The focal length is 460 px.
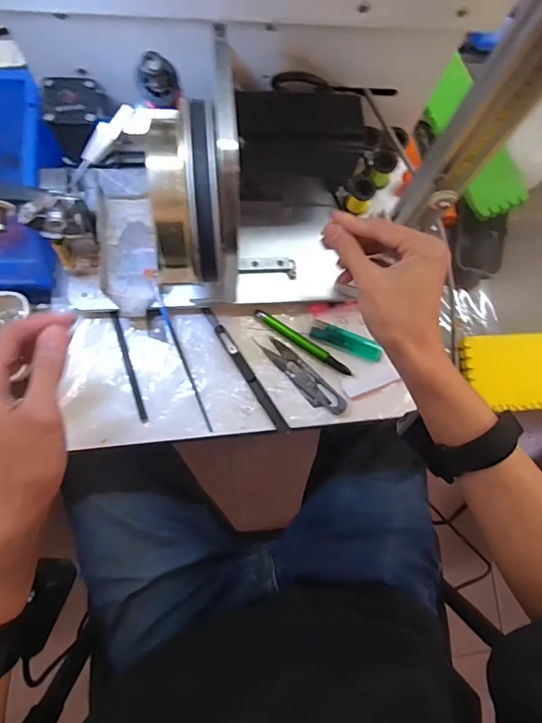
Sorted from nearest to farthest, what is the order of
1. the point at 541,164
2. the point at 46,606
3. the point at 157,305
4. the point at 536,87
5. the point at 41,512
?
1. the point at 536,87
2. the point at 41,512
3. the point at 46,606
4. the point at 157,305
5. the point at 541,164

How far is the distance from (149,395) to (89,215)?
0.555 ft

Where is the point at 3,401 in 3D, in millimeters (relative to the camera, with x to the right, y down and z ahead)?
(-171, 26, 305)

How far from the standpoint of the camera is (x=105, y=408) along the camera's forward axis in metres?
0.449

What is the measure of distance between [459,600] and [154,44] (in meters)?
0.720

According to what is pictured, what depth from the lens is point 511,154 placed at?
48.7 cm

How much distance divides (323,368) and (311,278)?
0.303 ft

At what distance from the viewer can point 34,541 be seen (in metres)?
0.325

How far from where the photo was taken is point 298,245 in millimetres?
476

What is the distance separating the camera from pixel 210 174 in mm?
278

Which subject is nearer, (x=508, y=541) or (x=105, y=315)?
(x=508, y=541)

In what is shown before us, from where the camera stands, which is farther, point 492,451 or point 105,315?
point 105,315

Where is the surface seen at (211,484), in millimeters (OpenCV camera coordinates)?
(-132, 275, 1034)

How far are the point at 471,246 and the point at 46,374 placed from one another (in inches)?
16.89

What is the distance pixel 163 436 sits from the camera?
44.9 cm

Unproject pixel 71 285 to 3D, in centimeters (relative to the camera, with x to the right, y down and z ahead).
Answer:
(-18.6, -7.1, 44.7)

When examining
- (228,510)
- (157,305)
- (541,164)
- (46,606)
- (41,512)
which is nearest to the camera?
(41,512)

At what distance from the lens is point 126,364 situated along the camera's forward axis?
0.456m

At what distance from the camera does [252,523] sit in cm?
103.8

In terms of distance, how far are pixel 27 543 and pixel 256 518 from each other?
2.534 ft

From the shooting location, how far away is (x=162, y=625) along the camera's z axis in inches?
19.42

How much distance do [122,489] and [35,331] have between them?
258 mm
